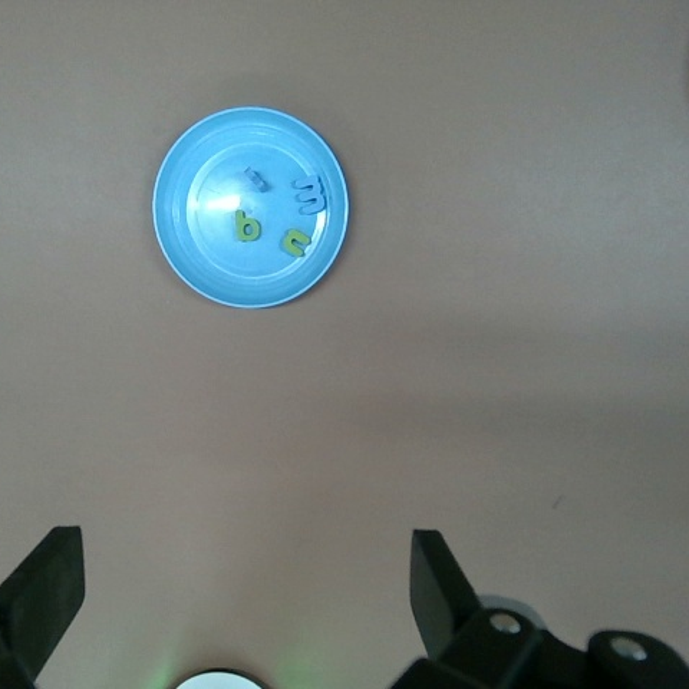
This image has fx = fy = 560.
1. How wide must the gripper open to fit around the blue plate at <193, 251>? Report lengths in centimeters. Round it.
The blue plate at <193, 251>: about 20 centimeters.
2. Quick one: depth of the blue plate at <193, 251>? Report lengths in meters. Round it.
Approximately 0.59 meters.
